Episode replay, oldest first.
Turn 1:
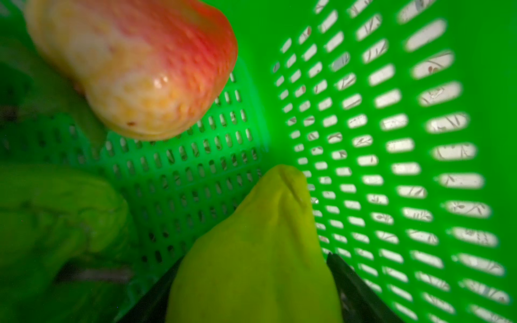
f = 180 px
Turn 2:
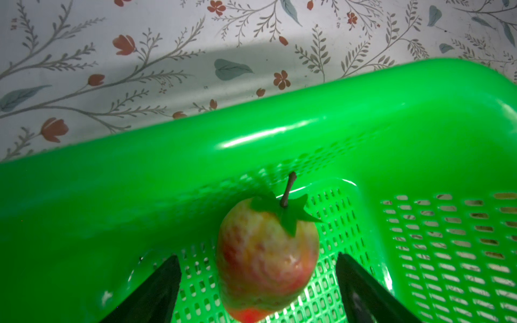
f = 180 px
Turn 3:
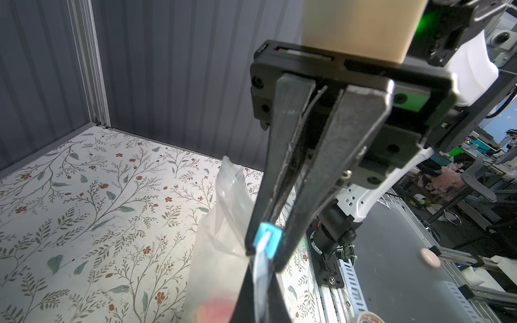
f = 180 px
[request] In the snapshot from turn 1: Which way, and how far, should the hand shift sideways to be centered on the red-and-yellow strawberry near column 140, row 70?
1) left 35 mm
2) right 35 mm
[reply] 1)
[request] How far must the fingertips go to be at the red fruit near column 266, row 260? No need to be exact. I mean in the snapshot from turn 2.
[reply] 12 mm
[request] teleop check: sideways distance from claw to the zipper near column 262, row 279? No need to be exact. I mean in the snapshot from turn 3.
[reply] Right 2 mm
